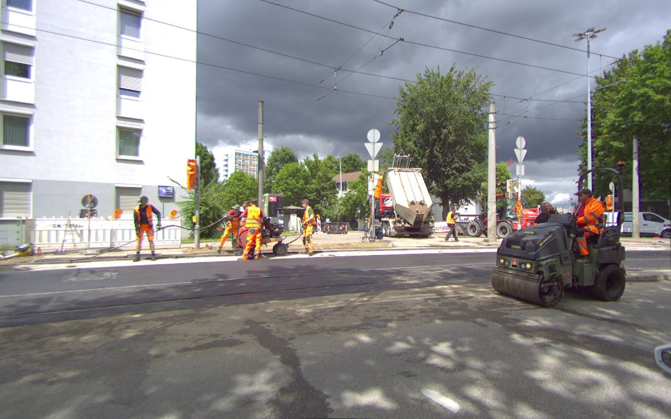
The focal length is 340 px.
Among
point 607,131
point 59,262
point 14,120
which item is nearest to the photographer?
point 59,262

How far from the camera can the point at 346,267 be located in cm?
866

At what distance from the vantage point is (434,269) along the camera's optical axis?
8.75 meters

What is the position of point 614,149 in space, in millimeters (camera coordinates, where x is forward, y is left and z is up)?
(25510, -20476, 4475)

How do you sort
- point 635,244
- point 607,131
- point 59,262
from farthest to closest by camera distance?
1. point 607,131
2. point 635,244
3. point 59,262

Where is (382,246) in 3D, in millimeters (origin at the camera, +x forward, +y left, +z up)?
(13466, -1757, -1298)

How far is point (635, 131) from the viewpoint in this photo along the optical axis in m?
26.7

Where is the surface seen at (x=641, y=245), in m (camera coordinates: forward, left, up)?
(16.09, -14.20, -1.52)

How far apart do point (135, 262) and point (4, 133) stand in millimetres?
11231

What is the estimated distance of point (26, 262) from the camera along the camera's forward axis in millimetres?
8671

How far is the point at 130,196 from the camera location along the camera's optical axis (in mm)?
16523

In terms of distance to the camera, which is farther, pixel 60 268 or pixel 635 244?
pixel 635 244

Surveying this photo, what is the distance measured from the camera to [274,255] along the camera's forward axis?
10.9m

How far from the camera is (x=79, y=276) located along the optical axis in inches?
275

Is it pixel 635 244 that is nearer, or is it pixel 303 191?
pixel 635 244

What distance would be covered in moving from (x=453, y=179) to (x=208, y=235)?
30.1 meters

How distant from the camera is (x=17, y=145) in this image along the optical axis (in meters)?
14.3

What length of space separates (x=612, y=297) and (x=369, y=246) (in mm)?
7984

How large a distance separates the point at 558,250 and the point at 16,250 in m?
13.5

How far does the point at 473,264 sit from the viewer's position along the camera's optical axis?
9.38 meters

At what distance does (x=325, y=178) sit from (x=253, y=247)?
177 ft

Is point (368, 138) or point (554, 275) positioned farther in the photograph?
point (368, 138)

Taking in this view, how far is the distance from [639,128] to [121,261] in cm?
3133
